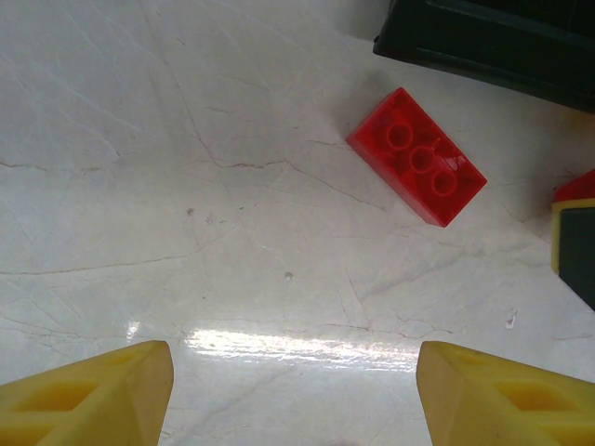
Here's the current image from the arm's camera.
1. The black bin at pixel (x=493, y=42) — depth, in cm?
Approximately 15.3 cm.
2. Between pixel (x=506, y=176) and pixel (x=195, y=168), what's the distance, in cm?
Somewhere around 17.0 cm.
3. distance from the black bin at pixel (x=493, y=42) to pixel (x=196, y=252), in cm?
About 16.6 cm apart.
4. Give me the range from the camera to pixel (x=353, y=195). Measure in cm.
It's 19.4 cm away.
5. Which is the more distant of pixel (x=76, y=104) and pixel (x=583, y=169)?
Pixel (x=583, y=169), it's more distant.
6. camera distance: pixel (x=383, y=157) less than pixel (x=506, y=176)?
yes
